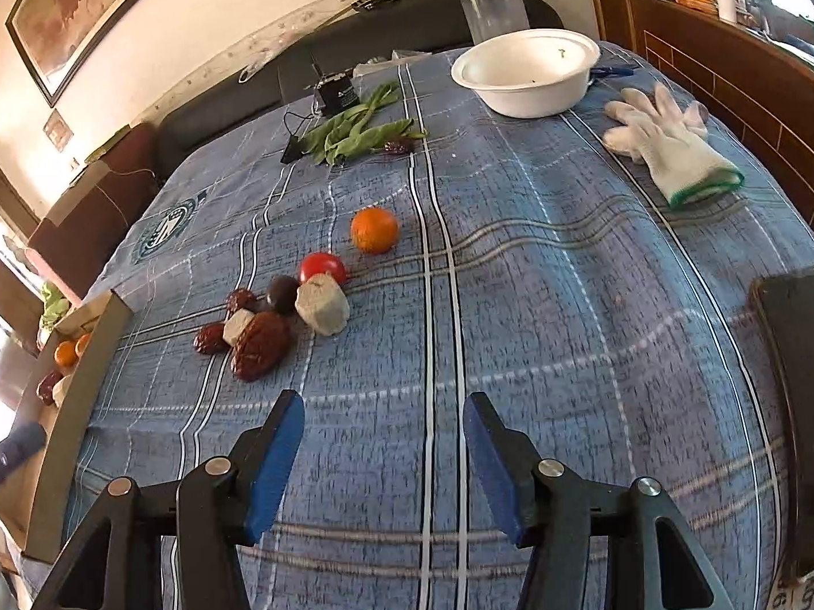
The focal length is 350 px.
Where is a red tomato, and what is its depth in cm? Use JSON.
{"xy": [315, 264], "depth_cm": 21.0}
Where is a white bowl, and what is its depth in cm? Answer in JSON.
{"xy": [525, 73], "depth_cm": 29.5}
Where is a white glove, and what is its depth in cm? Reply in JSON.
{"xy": [662, 137], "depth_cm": 16.8}
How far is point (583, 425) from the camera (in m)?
0.12
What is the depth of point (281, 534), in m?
0.14
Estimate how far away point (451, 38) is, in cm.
94.0
